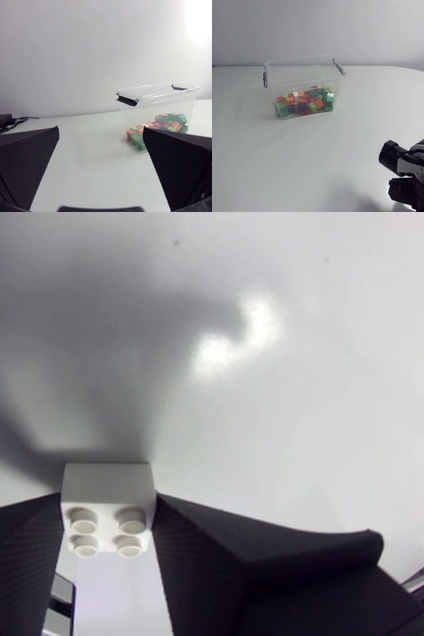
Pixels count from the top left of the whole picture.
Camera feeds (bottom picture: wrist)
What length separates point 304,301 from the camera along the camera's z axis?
0.298 ft

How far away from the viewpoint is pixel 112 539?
98mm

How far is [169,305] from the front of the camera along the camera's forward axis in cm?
8.0

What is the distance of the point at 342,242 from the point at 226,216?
0.135 feet

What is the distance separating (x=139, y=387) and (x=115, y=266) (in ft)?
0.12

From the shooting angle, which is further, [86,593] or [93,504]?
[86,593]

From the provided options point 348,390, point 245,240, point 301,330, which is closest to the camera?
point 245,240

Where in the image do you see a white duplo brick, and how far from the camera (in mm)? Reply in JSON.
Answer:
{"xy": [107, 509], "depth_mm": 89}

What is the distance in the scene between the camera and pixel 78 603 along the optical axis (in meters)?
0.18

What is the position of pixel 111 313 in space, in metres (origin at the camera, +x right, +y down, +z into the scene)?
(-0.026, -0.030, 0.076)

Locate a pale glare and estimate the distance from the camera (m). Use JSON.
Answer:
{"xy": [256, 326], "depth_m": 0.091}

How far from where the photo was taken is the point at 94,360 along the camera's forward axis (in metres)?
0.08

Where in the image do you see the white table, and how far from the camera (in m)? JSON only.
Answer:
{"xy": [96, 324], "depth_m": 0.077}

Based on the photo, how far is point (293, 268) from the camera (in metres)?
0.08

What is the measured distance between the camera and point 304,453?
0.437 ft

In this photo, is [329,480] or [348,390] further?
[329,480]

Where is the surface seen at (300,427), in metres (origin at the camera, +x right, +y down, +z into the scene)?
(0.036, 0.001, 0.123)

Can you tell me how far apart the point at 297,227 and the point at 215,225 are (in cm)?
2.6

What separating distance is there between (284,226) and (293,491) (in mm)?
115

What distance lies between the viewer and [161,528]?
9.0 centimetres
